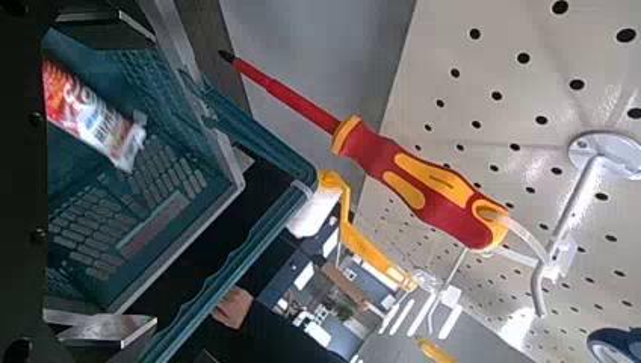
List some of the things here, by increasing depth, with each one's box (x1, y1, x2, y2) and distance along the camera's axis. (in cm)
red yellow screwdriver: [219, 50, 508, 251]; 15.9 cm
metal pegboard hook: [531, 132, 641, 318]; 17.6 cm
yellow tool: [319, 171, 417, 292]; 33.4 cm

